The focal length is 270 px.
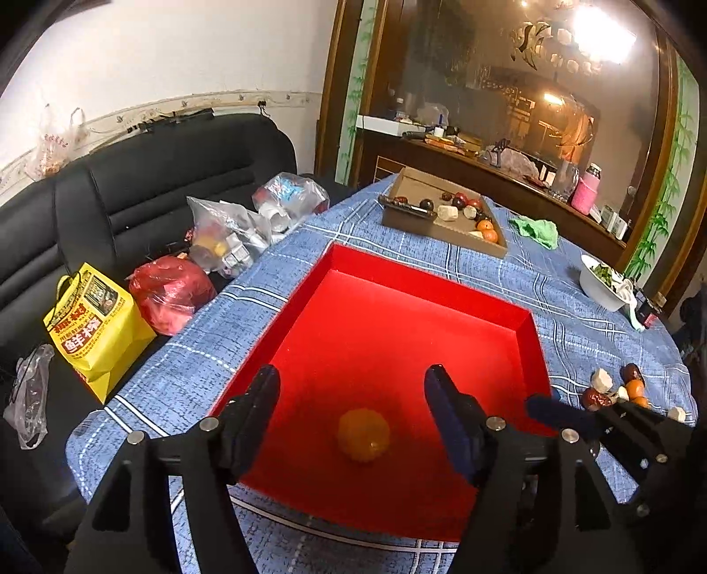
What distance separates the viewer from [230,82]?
0.855m

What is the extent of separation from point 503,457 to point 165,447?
0.338 ft

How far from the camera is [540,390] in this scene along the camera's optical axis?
0.619ft

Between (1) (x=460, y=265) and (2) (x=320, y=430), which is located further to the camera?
(1) (x=460, y=265)

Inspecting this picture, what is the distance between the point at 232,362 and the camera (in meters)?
0.184

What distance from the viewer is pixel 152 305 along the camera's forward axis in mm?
503

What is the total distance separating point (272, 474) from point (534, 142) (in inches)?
48.65

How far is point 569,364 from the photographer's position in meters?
0.240

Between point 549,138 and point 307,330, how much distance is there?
114.8 cm

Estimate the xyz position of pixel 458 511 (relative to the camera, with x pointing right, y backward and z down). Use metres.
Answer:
(0.069, -0.126, 0.139)

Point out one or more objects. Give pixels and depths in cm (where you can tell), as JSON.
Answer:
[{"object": "red tray", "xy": [423, 282], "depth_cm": 27.0}, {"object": "white bowl", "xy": [599, 285]}, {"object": "cardboard box", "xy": [446, 216], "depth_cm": 46.0}, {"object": "green cloth", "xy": [534, 232], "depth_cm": 51.8}, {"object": "orange fruit", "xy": [364, 434], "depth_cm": 13.7}]

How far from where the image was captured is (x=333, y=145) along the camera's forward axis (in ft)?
4.223

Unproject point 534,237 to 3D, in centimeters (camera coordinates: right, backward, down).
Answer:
(43.5, -53.5, -14.4)

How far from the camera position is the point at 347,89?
1.101m

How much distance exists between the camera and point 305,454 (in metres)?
0.148

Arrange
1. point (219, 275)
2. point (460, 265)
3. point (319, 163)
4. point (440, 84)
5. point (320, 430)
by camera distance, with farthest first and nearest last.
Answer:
point (319, 163)
point (440, 84)
point (219, 275)
point (460, 265)
point (320, 430)

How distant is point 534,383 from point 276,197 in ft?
2.912

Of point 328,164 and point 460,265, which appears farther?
point 328,164
